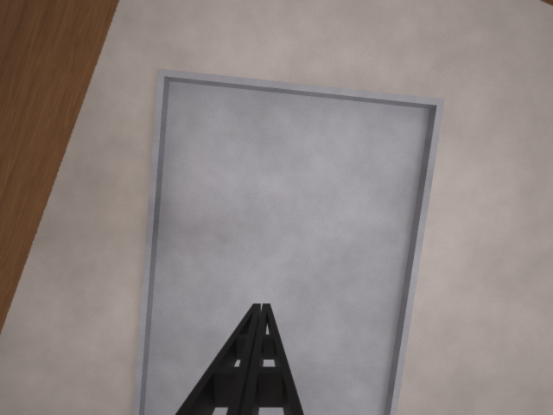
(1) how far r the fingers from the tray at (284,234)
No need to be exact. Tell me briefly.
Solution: It measures 8 centimetres.
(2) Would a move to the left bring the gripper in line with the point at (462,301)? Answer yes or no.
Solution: no
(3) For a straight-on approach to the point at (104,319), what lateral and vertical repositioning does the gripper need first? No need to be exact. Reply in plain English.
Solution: 12 centimetres left and 5 centimetres down in the end effector's frame.
